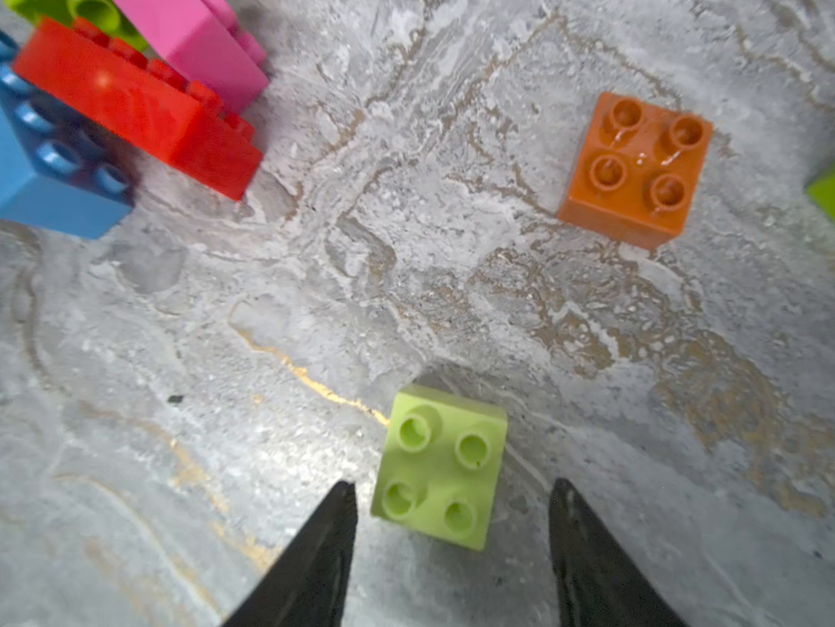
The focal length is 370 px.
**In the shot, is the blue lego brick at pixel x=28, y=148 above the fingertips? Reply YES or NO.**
YES.

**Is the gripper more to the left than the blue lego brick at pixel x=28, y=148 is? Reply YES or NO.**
NO

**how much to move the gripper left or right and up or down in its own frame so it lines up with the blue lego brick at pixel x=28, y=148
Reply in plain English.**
Shift 128 mm left and 74 mm up.

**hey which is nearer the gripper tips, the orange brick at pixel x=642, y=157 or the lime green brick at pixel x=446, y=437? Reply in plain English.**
Nearer: the lime green brick

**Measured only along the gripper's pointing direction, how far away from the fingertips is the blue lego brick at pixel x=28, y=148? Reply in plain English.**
About 53 mm along the axis.

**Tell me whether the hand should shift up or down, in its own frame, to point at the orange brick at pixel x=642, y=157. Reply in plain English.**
The gripper should go up.

